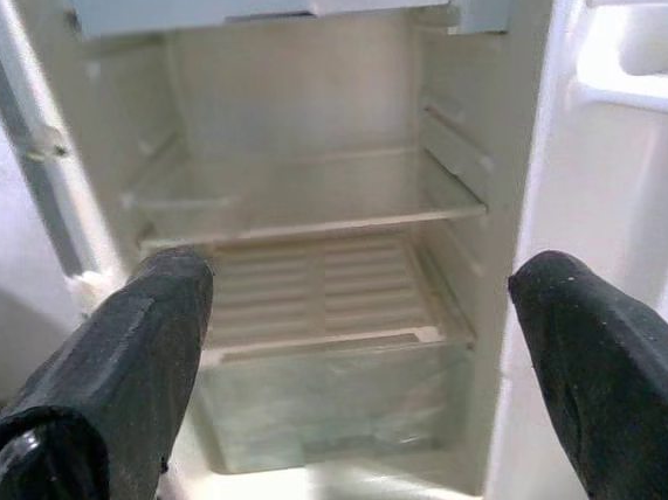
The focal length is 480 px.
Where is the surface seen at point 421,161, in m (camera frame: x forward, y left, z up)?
(0.705, -0.129, 0.130)

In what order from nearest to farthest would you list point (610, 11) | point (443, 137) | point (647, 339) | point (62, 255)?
point (647, 339) → point (610, 11) → point (62, 255) → point (443, 137)

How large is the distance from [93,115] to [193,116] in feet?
0.855

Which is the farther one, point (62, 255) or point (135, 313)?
point (62, 255)

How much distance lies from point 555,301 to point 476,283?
455 mm

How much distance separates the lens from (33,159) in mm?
357

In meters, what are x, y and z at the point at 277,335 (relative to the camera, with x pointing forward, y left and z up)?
(0.589, 0.070, -0.107)

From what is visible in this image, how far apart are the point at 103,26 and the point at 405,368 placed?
0.473m

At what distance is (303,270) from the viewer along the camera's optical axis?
70.4cm

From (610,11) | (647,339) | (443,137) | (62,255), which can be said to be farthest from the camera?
(443,137)

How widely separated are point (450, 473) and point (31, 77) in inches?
26.42

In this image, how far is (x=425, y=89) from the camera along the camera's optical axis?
644 mm

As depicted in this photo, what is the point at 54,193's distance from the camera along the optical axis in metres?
0.372

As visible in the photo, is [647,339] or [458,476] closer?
[647,339]

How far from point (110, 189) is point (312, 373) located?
31.2 cm

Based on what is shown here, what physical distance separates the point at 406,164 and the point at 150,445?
67.2 centimetres

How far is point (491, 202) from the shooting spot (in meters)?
0.442

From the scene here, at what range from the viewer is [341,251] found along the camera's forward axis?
0.738 metres

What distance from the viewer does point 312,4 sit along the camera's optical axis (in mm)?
381

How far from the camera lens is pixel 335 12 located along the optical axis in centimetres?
38.7

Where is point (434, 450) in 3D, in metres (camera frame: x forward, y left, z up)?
(0.682, -0.144, -0.288)

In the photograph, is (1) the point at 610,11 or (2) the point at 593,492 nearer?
(2) the point at 593,492

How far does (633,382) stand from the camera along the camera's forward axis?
0.213ft
